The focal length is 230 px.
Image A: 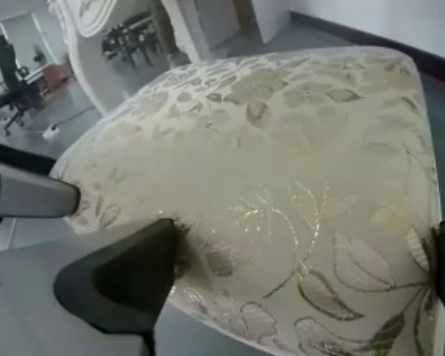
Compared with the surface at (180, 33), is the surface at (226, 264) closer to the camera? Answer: Yep
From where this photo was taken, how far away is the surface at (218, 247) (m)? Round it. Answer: 0.1 m from the camera.
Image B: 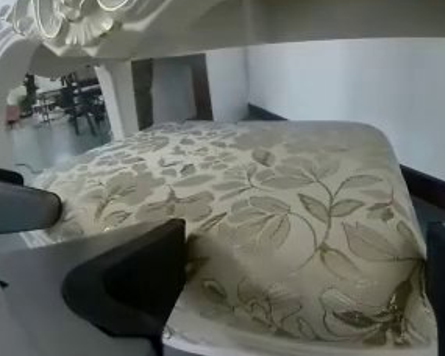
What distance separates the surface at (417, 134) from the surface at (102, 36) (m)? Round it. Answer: Roughly 0.9 m in a straight line.
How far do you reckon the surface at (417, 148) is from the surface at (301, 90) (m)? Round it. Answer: ~0.8 m
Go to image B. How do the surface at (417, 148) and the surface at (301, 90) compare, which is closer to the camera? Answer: I'd say the surface at (417, 148).
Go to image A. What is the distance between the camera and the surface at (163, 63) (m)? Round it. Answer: Estimated at 2.1 m.
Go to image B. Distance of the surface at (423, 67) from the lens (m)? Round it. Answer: Its depth is about 0.5 m.
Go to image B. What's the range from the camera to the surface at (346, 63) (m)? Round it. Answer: Looks like 0.8 m.
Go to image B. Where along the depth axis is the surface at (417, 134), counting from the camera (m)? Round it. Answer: It's about 0.6 m away.
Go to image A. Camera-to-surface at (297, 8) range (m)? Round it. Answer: It's roughly 1.5 m from the lens.
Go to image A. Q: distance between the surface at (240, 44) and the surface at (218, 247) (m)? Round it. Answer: 2.0 m
